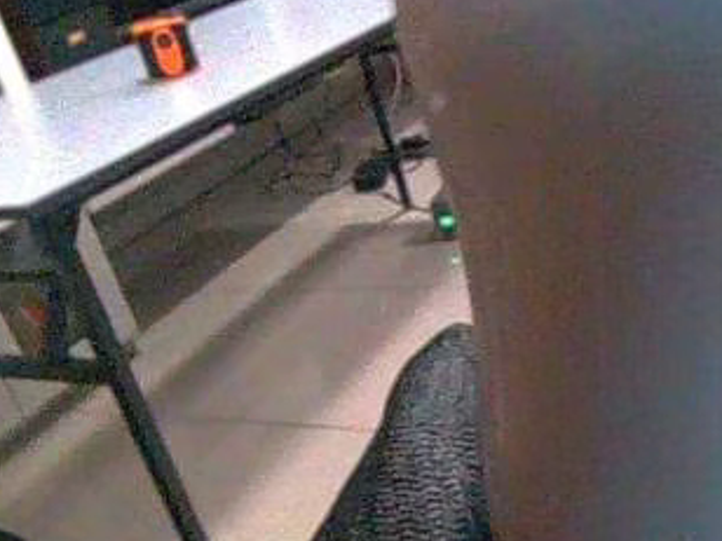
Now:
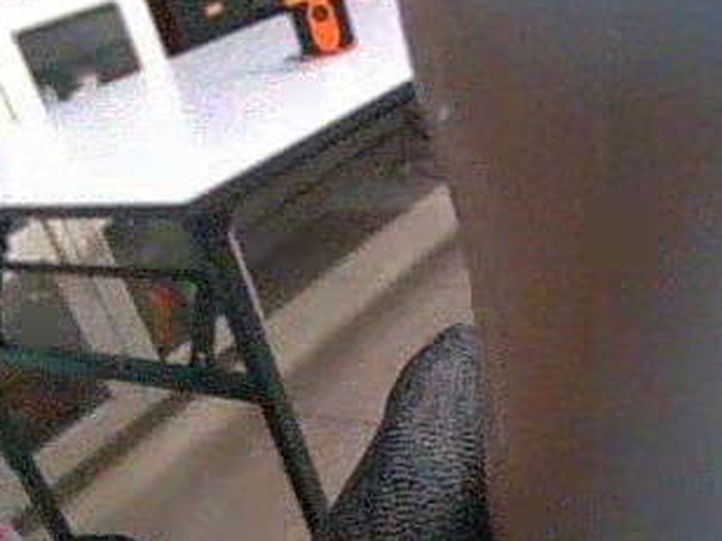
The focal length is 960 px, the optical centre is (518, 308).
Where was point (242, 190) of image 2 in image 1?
[82, 195]
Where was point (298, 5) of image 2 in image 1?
[143, 34]
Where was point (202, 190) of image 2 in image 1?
[44, 194]
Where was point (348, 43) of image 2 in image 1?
[191, 67]
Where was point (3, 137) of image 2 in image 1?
out of view
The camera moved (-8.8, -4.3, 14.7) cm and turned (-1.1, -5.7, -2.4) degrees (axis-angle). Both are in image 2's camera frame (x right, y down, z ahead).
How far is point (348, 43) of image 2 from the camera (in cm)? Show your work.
In image 1: (191, 67)
Lens distortion: small
With the camera's turn undone = (191, 67) rotated by (1.1, 5.7, 2.4) degrees = (303, 43)
Shift in x = 303 - 348 = -45 px
Pixels from centre = 303 - 518 = -215 px
Depth = (focal length * move right - pixels from centre * move ahead) / shift = (960 * (-8.8) - (-215) * 14.7) / (-45) = (-8448 - (-3160.5)) / (-45) = -5287.5 / (-45) = 117.5 cm
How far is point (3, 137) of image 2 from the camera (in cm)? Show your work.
In image 1: out of view, so can't triangulate
Depth ≈ 119.4 cm
